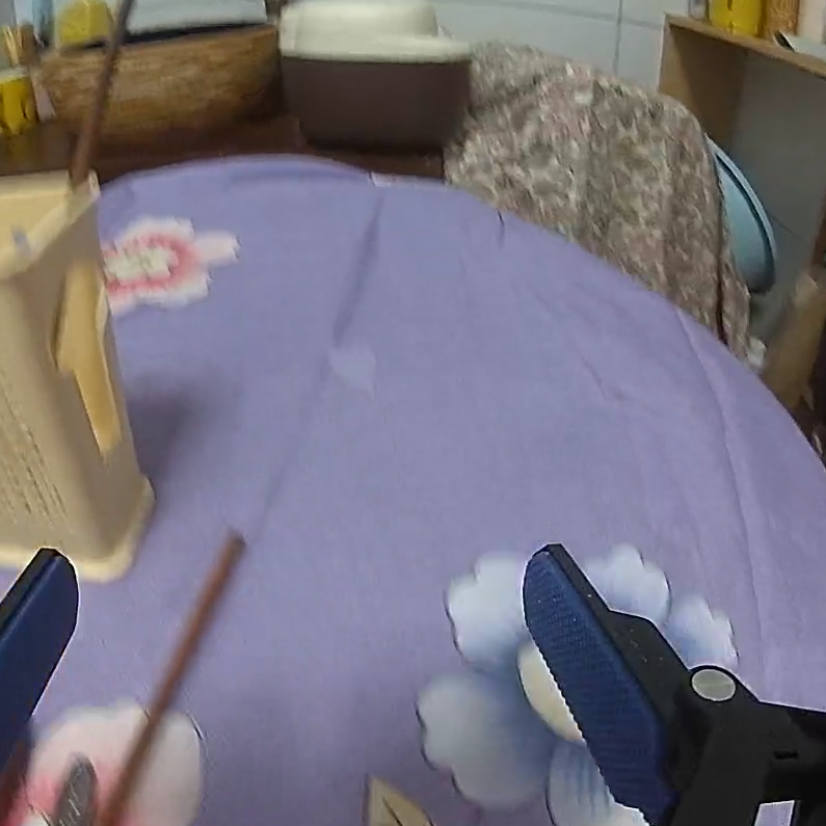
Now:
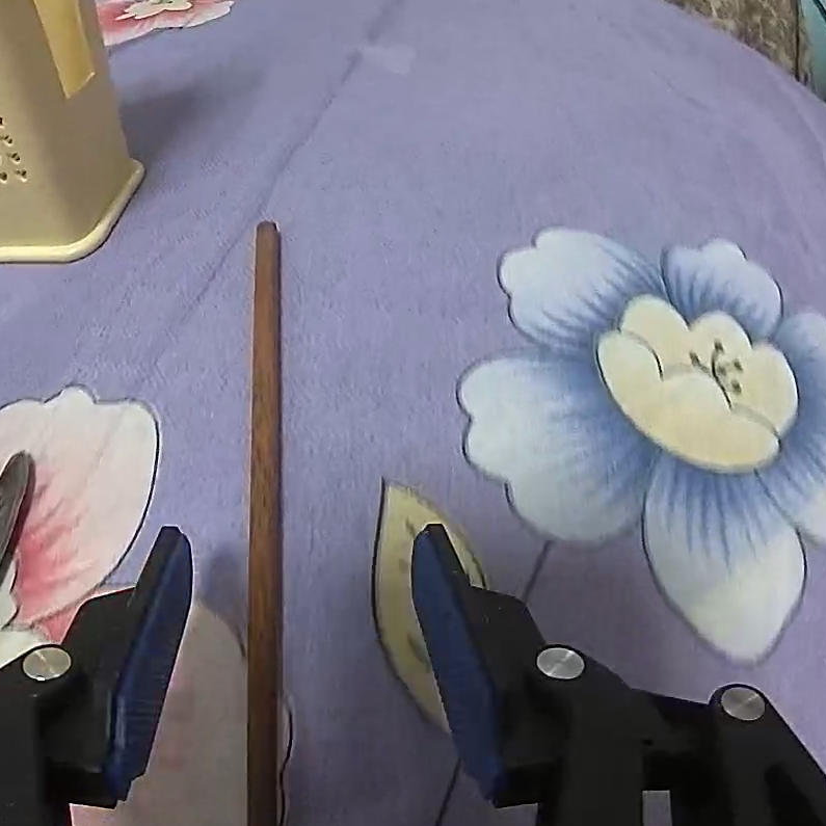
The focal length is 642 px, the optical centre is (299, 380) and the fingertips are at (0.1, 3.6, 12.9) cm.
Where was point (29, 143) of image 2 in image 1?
[70, 489]
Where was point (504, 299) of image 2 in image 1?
[450, 627]
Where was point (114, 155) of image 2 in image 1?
[132, 483]
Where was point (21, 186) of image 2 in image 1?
[61, 519]
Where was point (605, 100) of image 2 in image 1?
[537, 404]
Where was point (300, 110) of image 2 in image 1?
[281, 430]
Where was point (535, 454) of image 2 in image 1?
[472, 749]
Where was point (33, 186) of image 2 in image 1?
[72, 519]
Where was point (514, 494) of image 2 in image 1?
[457, 778]
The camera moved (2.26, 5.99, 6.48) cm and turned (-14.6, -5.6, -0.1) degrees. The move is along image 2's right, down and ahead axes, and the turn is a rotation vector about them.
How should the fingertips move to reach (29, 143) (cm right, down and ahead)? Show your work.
In image 1: (70, 489)
Lens distortion: too large to triangulate
Estimated depth ≈ 18.3 cm
Right of the camera ≈ -8.7 cm
Down from the camera ≈ -7.6 cm
From the fingertips = (right, down, depth) − fingertips = (-8.7, -7.6, 18.3) − (0.1, 3.6, 12.9) = (-8.8, -11.2, 5.4) cm
Is that point where the fingertips would close? no
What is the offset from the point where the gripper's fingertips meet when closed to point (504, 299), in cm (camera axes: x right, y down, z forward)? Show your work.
In image 1: (450, 627)
Lens distortion: too large to triangulate
Estimated depth ≈ 18.2 cm
Right of the camera ≈ 6.0 cm
Down from the camera ≈ -2.4 cm
From the fingertips = (right, down, depth) − fingertips = (6.0, -2.4, 18.2) − (0.1, 3.6, 12.9) = (5.9, -6.0, 5.3) cm
Is that point where the fingertips would close? no
